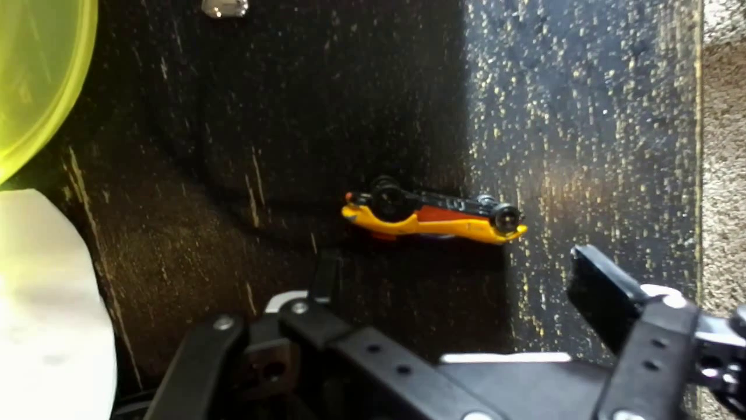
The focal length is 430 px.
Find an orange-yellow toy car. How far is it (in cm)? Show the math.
Position in the image: (394, 212)
Opposite edges: (346, 201), (523, 233)
Apparent size = √((523 − 346)² + (233 − 201)²) = 180 px
True size ≈ 6.9 cm
Distance = focal length × true size / apparent size = 430 × 6.9 / 180 = 16.5 cm
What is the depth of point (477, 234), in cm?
16.3
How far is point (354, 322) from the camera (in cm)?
19.6
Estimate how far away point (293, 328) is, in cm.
10.7
